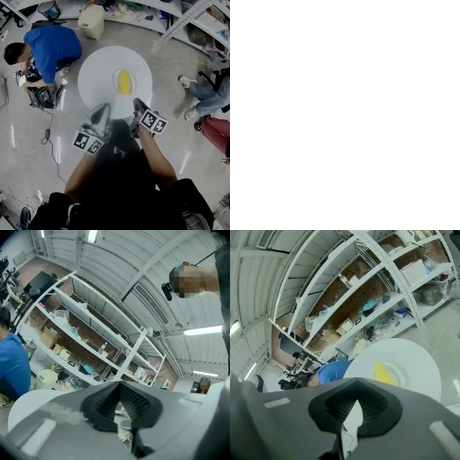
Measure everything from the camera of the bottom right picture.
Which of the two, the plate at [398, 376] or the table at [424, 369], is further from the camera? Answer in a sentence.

Seen from the camera, of the plate at [398, 376] and the table at [424, 369] the further one is the plate.

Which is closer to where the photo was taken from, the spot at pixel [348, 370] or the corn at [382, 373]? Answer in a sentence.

The spot at pixel [348, 370] and the corn at [382, 373] differ in depth, and the closer of them is the corn at [382, 373].

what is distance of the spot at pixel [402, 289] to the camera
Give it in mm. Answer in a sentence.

The camera is separated from the spot at pixel [402, 289] by 581 mm.

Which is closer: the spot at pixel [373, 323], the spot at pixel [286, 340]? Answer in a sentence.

Of the spot at pixel [373, 323] and the spot at pixel [286, 340], nearest the camera position is the spot at pixel [373, 323].

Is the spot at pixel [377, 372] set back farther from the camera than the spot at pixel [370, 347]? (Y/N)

N

